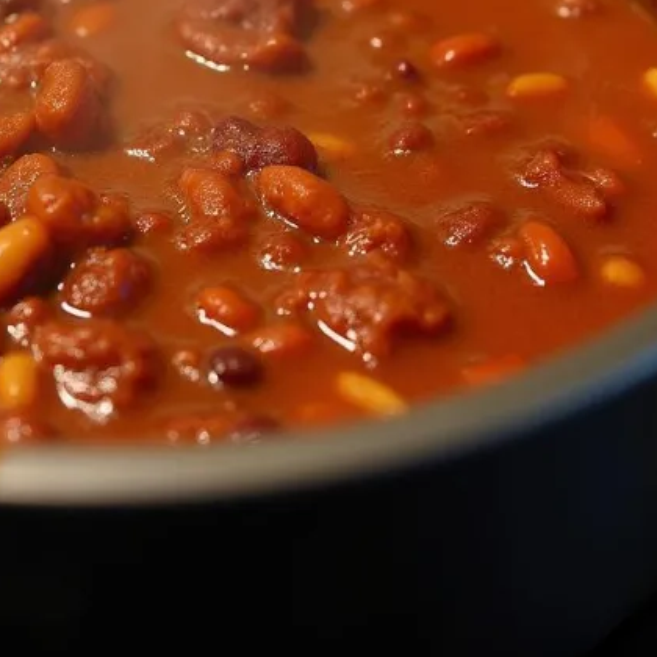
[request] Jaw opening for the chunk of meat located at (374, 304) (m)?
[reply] Maybe 0.018 meters.
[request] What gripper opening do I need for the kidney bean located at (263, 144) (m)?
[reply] 0.009 meters
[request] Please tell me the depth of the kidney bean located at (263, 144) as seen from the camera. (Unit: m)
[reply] Close to 0.427 meters.
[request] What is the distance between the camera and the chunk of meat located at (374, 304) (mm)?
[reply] Depth: 391 millimeters.
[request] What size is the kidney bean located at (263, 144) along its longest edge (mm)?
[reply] Approximately 20 millimeters.
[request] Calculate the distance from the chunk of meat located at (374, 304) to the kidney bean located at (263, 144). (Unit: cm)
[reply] Somewhere around 4.8 centimeters.
